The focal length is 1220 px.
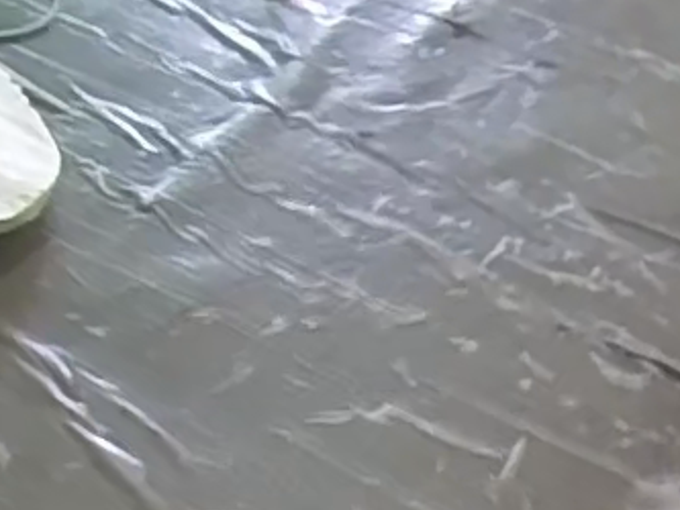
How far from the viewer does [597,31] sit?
44.2cm

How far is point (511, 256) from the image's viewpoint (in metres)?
0.355

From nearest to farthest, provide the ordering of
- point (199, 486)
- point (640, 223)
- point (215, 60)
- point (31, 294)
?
1. point (199, 486)
2. point (31, 294)
3. point (640, 223)
4. point (215, 60)

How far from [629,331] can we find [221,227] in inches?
4.69

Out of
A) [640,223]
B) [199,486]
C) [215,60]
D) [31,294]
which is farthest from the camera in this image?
[215,60]

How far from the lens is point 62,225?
0.356m

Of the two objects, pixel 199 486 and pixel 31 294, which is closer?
pixel 199 486

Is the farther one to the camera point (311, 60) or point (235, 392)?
point (311, 60)

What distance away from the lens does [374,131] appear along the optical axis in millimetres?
396

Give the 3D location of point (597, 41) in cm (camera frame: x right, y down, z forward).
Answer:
(9.1, -7.5, 43.7)

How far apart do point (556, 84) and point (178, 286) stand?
0.515 ft

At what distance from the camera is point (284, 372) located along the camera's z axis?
319mm

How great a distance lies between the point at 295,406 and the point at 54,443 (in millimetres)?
61

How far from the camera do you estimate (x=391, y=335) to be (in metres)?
0.330

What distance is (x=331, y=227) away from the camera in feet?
1.179

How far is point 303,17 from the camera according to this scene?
1.429 ft

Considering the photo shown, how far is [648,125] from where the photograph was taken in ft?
1.328

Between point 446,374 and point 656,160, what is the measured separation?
0.120m

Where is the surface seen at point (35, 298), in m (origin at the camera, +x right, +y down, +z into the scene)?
(-0.084, 0.012, 0.332)

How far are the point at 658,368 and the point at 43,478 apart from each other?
0.162 metres

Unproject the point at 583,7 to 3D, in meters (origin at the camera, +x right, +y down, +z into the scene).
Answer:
(0.089, -0.091, 0.453)

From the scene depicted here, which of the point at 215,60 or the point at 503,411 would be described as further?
the point at 215,60

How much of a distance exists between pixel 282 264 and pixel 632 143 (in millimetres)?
128
